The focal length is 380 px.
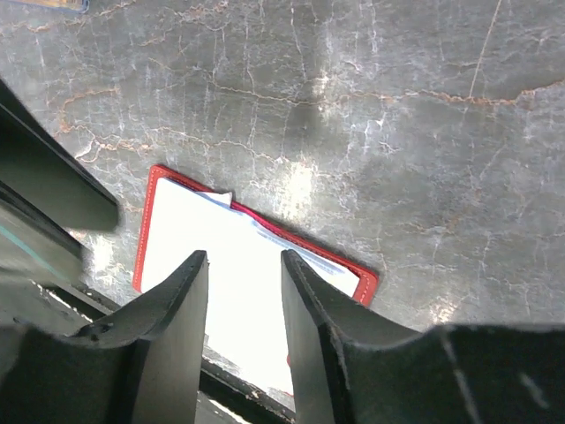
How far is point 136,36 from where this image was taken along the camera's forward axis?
0.230 meters

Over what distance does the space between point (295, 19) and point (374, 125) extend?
0.213ft

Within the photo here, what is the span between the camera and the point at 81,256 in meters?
0.116

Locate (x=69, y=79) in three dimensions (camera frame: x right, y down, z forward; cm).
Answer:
(-15.7, -9.7, 26.6)

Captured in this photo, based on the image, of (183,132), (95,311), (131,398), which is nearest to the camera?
(131,398)

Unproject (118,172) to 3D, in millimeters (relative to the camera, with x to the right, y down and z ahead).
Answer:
(-120, -29, 269)

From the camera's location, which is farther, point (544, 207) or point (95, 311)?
point (95, 311)

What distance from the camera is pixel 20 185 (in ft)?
0.439

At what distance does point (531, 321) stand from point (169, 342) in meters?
0.172

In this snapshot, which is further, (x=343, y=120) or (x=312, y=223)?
(x=312, y=223)

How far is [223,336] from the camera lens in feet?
0.860

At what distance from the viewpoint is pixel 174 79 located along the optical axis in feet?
0.744

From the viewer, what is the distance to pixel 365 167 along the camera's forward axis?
0.192 metres

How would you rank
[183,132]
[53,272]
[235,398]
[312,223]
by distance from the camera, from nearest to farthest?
1. [53,272]
2. [312,223]
3. [183,132]
4. [235,398]

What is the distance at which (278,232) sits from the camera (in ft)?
0.714

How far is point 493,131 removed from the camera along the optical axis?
16.6 centimetres

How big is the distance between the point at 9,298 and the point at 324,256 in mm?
370

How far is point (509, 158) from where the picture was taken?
0.544 feet

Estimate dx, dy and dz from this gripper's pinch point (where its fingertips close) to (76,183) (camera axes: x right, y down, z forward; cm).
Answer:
(-6.1, -2.8, -1.5)

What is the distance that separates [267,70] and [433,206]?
10.7cm

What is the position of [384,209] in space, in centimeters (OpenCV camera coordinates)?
(5.0, -0.1, 19.4)

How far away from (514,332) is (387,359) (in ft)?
0.045

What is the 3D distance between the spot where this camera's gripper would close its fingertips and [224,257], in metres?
0.091

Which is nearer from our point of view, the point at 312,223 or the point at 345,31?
the point at 345,31

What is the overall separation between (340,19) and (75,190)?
13.8cm

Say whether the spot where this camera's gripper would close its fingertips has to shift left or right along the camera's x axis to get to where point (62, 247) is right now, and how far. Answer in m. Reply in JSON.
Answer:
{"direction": "left", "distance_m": 0.053}

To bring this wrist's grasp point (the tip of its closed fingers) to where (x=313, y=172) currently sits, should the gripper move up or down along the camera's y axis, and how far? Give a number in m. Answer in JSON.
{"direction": "up", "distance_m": 0.038}
